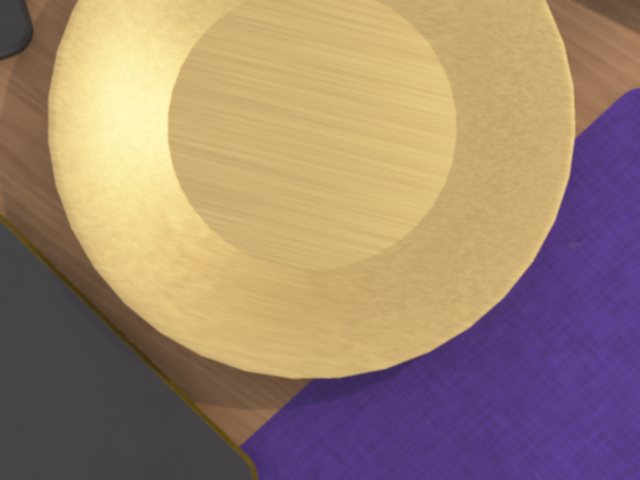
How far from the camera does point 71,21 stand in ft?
1.784

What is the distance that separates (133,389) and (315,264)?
0.280 feet

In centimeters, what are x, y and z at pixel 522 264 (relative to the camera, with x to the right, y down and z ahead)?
(7.6, 0.9, 53.1)

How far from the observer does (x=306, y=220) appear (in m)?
0.555

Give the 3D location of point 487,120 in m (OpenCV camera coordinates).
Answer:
(0.066, -0.047, 0.555)

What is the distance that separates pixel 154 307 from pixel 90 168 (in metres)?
0.060

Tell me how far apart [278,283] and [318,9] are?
0.112 metres

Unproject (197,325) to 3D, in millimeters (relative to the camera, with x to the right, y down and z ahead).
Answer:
(-46, 32, 532)

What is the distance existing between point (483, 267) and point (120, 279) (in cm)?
13.8

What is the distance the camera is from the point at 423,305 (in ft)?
1.762

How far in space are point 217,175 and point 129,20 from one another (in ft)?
0.229

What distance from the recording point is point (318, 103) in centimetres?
56.1

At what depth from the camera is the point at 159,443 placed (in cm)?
53.9

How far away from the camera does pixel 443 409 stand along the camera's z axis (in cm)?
54.9

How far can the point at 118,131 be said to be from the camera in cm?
55.1

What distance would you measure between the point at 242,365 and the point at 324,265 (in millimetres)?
55

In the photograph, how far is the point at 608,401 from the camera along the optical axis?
1.802 ft

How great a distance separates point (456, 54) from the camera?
561 mm
